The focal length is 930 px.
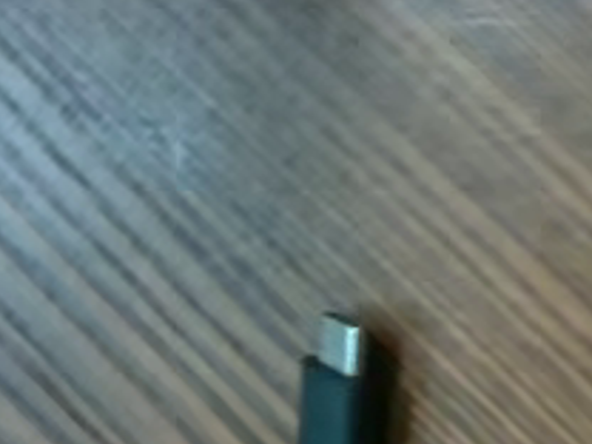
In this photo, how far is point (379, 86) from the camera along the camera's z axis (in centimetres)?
11.7

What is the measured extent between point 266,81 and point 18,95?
0.130 feet

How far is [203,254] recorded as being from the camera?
0.13 meters

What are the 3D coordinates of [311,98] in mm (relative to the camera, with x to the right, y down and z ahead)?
(3, -15, 122)

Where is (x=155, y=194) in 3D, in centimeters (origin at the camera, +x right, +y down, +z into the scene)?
(-1.8, -0.3, 13.6)

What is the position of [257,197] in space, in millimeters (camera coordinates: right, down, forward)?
(-4, -3, 128)

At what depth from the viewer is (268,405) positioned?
13.1cm

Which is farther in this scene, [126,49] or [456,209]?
[126,49]

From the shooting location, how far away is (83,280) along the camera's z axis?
14.4 cm

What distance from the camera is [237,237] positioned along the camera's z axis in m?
0.13

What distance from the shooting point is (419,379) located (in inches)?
4.69

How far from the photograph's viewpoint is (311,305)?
0.13 metres

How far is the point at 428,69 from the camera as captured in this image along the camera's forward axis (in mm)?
114

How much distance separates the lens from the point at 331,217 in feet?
0.40

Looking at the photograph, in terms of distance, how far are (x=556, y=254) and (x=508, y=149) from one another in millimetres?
14

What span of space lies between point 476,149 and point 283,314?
0.117 feet

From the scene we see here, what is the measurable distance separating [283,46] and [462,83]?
0.02 m

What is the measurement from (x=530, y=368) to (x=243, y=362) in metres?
0.04

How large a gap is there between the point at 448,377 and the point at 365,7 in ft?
0.15
